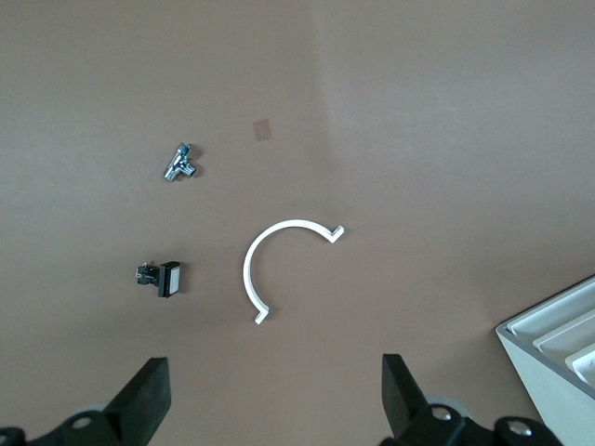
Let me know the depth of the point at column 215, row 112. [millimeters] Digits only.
537
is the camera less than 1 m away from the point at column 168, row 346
yes
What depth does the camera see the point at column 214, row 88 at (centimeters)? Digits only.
53.3
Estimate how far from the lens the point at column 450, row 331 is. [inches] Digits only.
23.0
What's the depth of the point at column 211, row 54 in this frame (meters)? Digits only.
0.527
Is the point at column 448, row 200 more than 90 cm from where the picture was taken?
no
